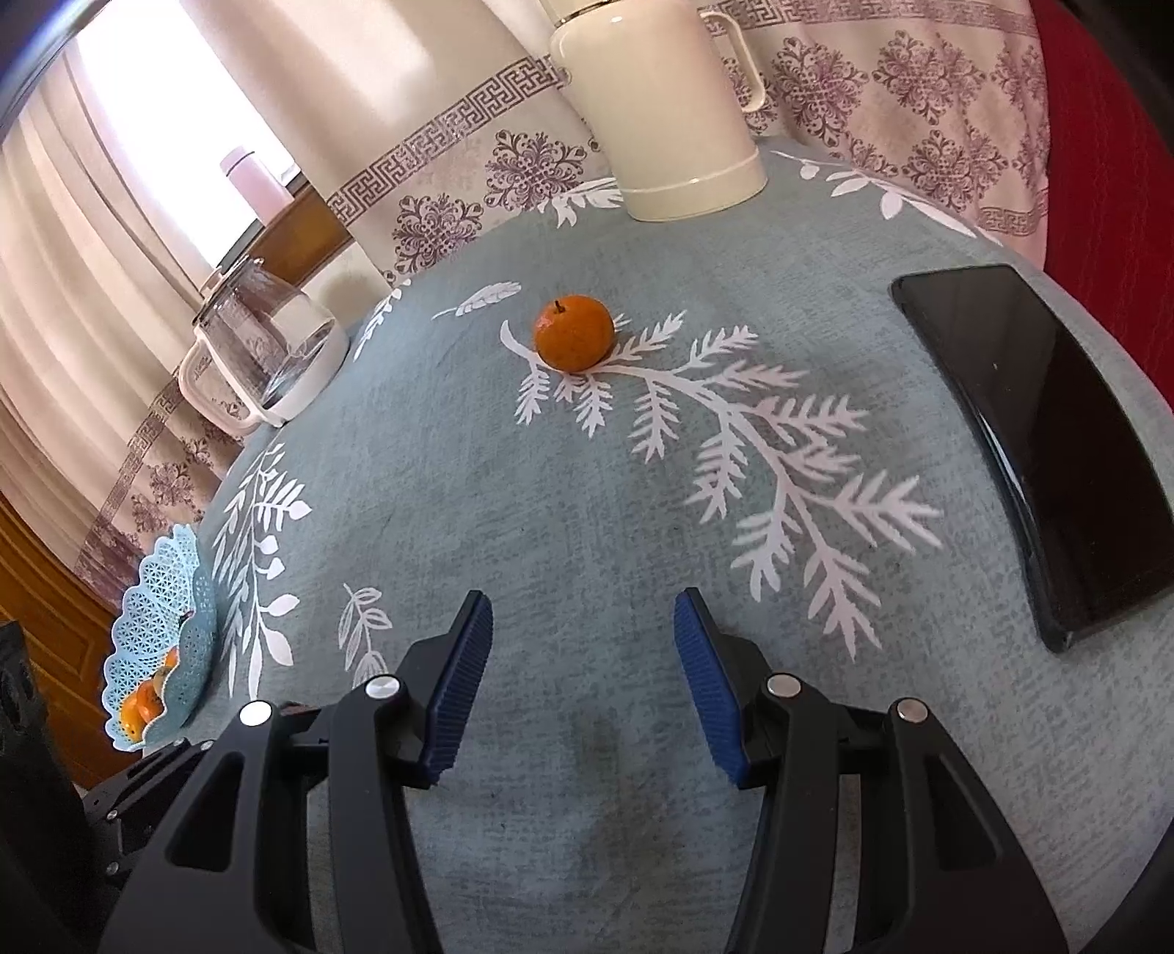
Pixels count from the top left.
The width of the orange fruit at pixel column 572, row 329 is 3.9 cm.
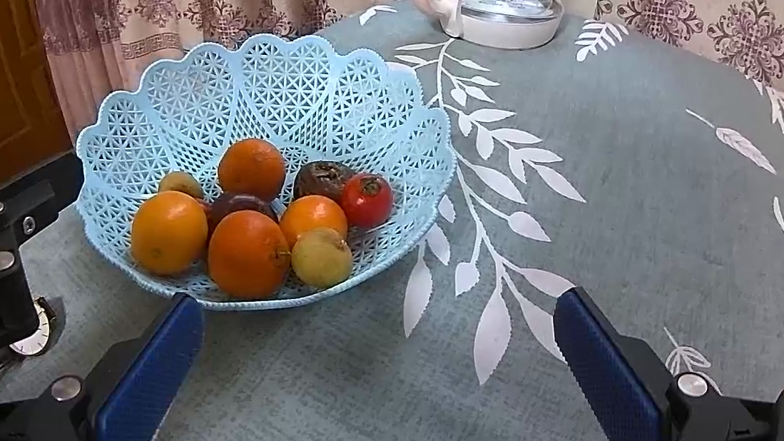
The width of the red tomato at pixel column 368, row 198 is 2.7 cm.
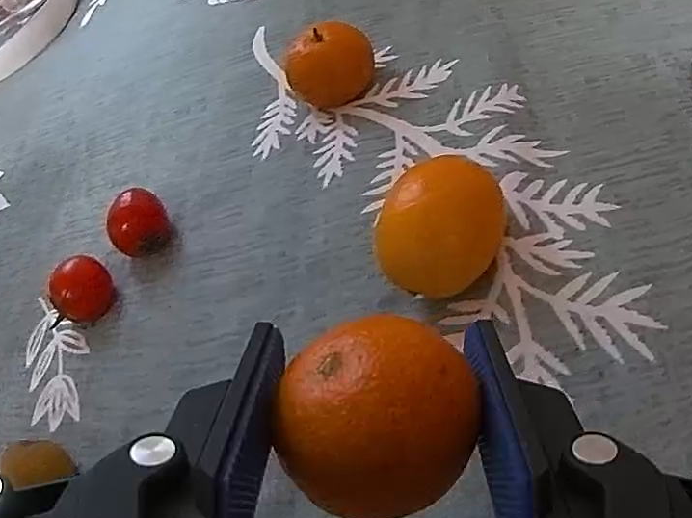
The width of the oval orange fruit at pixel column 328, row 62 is 4.0 cm.
